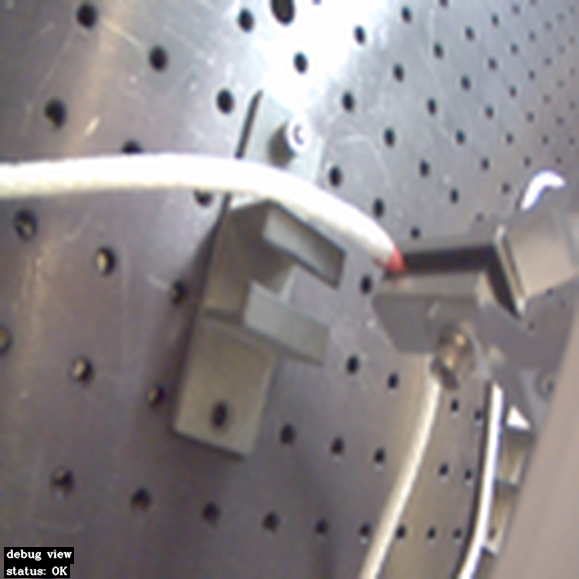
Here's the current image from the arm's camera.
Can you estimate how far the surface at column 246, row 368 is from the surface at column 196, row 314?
2.2 centimeters
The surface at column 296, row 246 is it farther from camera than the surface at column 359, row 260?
No
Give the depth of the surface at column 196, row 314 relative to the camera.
14.4 centimeters
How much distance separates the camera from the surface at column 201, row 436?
14.3 centimeters
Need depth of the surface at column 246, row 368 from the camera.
15.3 centimeters
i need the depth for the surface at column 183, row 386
14.0 centimeters
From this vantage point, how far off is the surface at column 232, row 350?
15.0 centimeters
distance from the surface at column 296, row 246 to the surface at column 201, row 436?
5.3 centimeters
